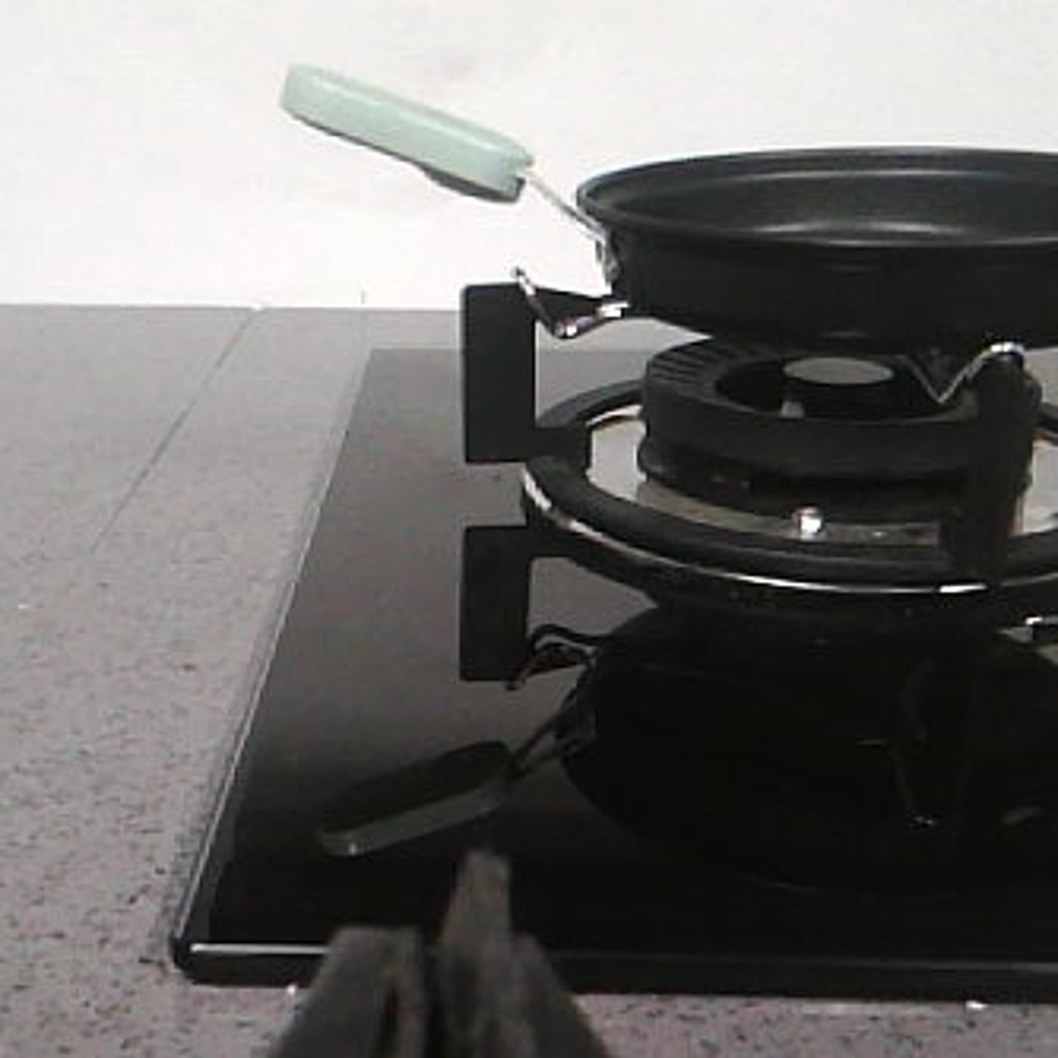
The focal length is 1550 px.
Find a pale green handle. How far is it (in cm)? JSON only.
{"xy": [454, 150], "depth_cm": 38.2}
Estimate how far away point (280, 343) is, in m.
0.649
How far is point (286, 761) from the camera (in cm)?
31.2
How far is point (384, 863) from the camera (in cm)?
27.7
